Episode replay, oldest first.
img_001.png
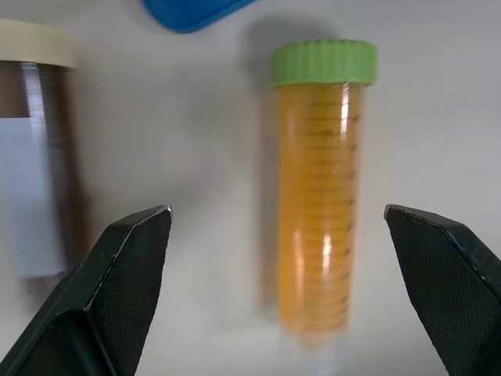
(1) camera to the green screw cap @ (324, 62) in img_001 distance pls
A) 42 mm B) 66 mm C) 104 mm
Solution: C
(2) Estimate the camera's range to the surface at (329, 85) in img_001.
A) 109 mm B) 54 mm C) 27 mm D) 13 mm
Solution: A
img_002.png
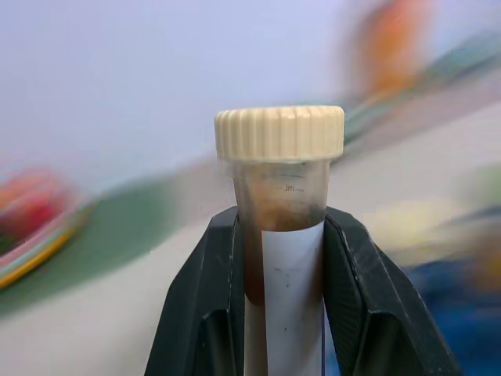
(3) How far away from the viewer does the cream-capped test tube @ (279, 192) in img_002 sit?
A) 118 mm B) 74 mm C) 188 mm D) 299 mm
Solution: B
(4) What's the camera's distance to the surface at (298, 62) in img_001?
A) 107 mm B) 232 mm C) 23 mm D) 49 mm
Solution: A
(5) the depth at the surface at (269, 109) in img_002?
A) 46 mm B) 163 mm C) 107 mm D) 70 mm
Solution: D
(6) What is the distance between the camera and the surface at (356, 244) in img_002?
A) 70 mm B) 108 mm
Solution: A
